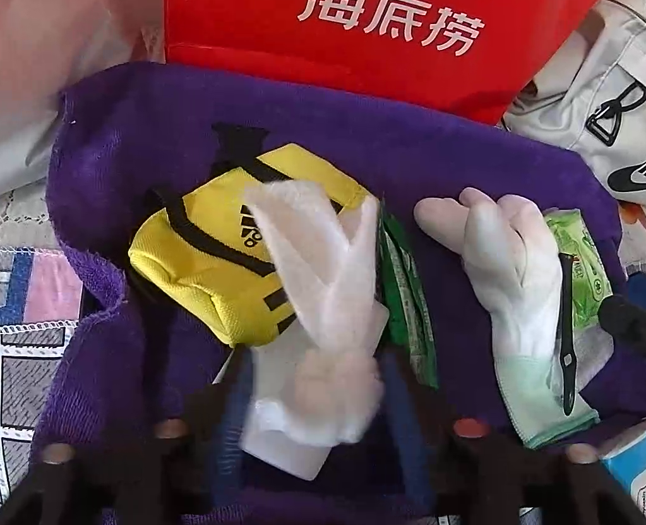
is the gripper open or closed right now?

it looks open, with its two jaws spread apart.

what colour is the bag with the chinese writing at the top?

red with white writing

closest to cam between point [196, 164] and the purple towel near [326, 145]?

Point [196, 164]

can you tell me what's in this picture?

a gripper is over a purple towel holding a yellow adidas bag, a knotted white cloth, a white glove and some green packets, with a red bag and a pale nike bag behind.

